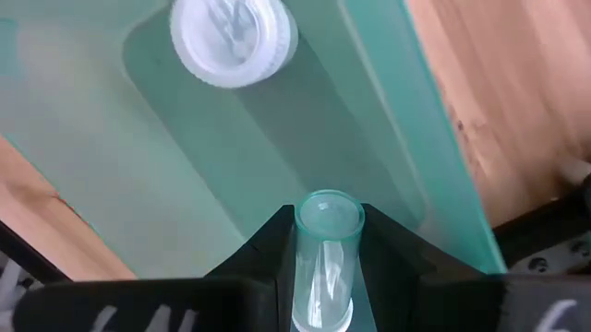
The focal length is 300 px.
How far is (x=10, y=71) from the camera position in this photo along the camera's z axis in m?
0.159

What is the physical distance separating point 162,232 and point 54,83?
0.106 metres

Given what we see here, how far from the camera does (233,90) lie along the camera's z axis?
15.7 centimetres

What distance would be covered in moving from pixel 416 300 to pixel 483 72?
0.416ft

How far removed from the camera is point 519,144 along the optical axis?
15.2cm

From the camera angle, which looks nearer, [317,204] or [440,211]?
[317,204]

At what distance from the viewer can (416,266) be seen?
62 millimetres

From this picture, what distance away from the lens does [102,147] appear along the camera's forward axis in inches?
6.90

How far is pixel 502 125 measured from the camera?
150mm

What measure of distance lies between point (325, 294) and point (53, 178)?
18.9 centimetres

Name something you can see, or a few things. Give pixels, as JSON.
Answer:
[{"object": "clear bottle", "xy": [325, 258]}]

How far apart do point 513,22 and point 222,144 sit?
15.5 centimetres

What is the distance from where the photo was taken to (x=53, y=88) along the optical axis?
16.2 cm

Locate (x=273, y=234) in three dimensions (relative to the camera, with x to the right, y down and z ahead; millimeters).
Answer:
(-7, 18, 80)

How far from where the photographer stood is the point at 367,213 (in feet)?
0.316

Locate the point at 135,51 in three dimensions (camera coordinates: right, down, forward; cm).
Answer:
(-8.5, -5.9, 15.2)

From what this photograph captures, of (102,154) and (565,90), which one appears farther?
(102,154)

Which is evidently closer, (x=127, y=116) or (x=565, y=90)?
(x=565, y=90)
